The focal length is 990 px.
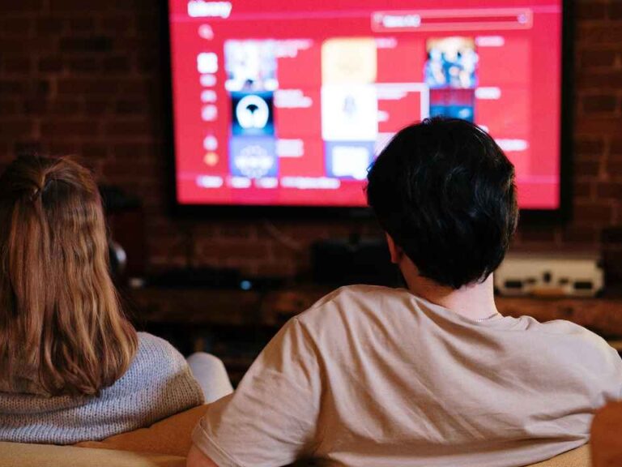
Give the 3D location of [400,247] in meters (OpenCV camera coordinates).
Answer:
(0.12, 0.02, 1.36)

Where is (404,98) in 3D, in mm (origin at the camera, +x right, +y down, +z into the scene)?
(372, -538, 3952)

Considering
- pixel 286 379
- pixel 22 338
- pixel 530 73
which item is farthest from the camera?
pixel 530 73

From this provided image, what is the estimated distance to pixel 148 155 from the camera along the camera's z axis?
4350 millimetres

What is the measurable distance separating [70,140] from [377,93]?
143 cm

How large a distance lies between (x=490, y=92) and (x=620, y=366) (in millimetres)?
2597

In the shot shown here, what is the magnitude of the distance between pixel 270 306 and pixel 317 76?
37.6 inches

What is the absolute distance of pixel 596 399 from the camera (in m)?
1.37

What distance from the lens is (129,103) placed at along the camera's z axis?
4342 millimetres

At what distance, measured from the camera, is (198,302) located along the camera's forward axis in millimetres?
3925

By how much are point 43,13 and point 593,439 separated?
3.88 metres

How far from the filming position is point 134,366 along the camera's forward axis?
1.58 m

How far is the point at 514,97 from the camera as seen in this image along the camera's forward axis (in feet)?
12.7

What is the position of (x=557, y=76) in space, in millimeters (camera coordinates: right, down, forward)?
(944, -601, 3822)

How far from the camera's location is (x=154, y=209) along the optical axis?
14.3 ft

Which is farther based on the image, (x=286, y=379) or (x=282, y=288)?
(x=282, y=288)

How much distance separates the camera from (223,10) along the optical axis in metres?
4.04

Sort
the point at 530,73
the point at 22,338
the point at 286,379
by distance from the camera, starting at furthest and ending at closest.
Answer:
1. the point at 530,73
2. the point at 22,338
3. the point at 286,379

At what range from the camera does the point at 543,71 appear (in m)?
3.83

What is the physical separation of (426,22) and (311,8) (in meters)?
0.46

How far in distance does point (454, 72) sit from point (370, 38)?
0.36 meters

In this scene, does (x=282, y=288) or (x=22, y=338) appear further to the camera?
(x=282, y=288)

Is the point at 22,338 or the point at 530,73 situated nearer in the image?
the point at 22,338
